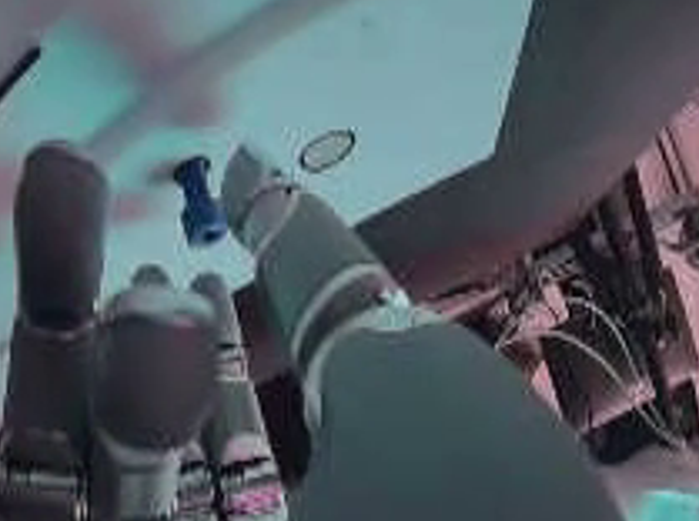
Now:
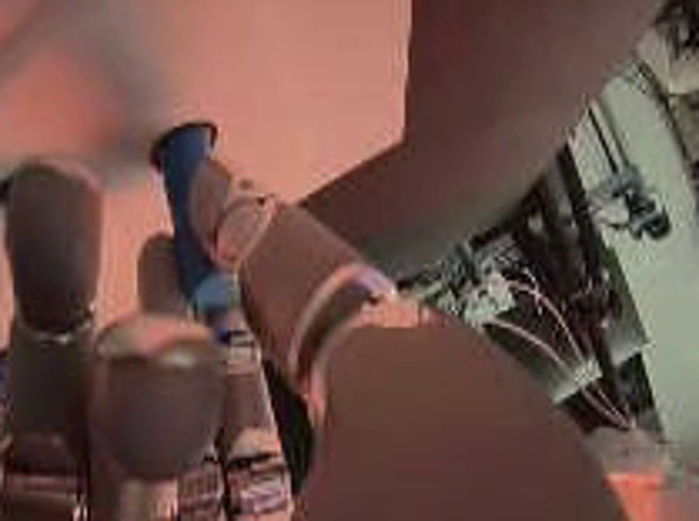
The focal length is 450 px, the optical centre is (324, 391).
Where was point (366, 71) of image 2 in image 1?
[475, 97]
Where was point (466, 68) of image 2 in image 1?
[555, 98]
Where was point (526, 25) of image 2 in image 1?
[610, 64]
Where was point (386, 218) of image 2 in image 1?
[465, 224]
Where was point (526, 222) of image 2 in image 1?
[588, 237]
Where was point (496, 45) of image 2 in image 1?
[583, 79]
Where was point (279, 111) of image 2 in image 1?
[402, 125]
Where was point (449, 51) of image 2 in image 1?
[544, 84]
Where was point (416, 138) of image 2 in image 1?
[503, 154]
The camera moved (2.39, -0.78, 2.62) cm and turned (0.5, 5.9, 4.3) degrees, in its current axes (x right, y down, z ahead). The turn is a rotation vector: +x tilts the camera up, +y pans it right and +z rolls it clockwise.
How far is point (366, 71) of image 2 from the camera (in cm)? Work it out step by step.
Same point in image 1: (475, 97)
Lens distortion: too large to triangulate
Depth ≈ 15.3 cm
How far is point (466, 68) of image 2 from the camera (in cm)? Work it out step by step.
Same point in image 1: (555, 98)
Lens distortion: too large to triangulate
Depth ≈ 18.5 cm
